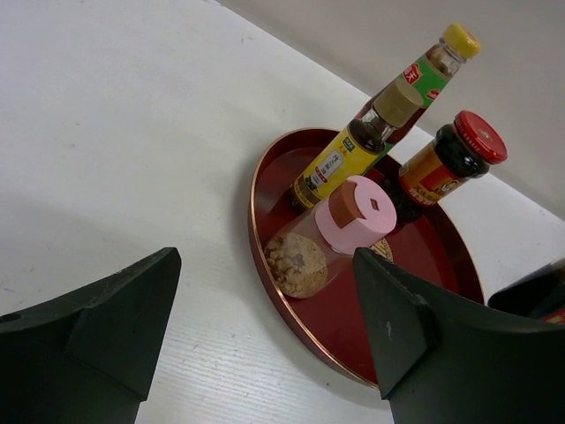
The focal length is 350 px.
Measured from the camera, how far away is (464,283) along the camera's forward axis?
0.414m

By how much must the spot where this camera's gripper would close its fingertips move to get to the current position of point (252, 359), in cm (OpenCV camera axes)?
(-1.2, 8.8, 10.3)

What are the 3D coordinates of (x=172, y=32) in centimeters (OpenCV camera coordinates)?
(-12.6, -22.5, 41.5)

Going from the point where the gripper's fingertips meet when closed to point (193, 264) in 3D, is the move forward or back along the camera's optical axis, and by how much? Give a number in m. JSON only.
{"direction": "forward", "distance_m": 0.120}

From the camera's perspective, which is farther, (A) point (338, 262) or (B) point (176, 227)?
(B) point (176, 227)

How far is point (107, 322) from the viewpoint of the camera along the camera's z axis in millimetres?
89

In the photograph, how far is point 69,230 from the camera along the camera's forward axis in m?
0.237

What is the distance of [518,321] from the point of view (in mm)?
70

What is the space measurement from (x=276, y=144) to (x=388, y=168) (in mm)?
181

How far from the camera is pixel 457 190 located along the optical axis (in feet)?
1.869

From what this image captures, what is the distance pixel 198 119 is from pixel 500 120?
56.4cm

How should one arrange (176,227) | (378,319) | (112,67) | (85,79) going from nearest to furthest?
(378,319) → (176,227) → (85,79) → (112,67)

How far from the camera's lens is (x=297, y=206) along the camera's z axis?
34.1 cm

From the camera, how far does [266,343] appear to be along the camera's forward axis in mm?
264

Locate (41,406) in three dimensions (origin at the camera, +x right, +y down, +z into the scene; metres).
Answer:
(-0.047, 0.038, 0.068)

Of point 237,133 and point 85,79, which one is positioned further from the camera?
point 237,133

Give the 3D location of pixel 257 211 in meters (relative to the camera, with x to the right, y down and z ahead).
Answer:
(-0.018, -0.005, 0.327)

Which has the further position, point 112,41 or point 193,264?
point 112,41

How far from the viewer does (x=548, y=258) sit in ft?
1.991

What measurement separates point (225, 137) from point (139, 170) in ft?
0.347

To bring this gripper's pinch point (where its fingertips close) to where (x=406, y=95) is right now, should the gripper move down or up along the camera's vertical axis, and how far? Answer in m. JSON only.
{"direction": "up", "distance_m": 0.104}

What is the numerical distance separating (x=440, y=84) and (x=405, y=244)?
0.613ft

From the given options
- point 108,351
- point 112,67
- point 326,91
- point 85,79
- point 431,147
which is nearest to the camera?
point 108,351

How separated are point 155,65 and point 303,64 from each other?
0.828 ft

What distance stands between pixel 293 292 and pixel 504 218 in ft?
1.668

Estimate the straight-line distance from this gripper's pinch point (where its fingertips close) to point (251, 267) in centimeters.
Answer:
14.7

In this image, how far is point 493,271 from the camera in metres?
0.488
